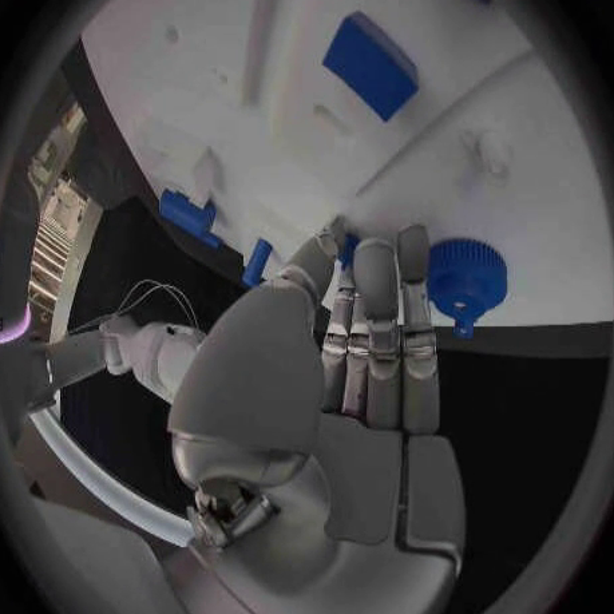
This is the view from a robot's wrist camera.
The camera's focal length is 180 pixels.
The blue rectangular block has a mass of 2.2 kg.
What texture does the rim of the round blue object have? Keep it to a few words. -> Ridged, with small teeth
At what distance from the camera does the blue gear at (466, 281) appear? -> approx. 8.1 centimeters
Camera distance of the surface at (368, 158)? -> approx. 6.9 centimeters
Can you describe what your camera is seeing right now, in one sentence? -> My grey robotic hand is reaching over the edge of a white table that has several blue objects on it, including a rectangular block and a round piece with a ridged edge.
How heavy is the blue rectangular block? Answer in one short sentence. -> The blue rectangular block has a mass of 2.2 kg.
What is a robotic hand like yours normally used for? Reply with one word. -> Grasping
